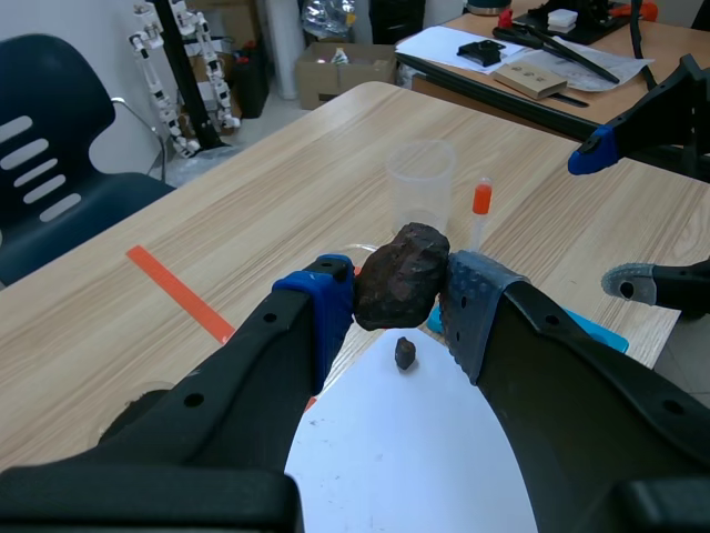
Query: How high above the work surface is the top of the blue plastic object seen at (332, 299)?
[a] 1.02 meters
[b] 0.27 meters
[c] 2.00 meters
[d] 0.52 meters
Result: b
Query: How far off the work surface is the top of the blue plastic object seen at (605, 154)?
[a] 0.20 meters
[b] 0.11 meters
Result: a
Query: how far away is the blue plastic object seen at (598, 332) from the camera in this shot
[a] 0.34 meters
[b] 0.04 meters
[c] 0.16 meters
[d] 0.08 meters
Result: a
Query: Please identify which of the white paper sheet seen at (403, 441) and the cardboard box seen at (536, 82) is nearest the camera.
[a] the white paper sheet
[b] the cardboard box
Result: a
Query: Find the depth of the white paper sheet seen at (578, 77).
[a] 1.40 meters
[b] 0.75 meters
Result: b
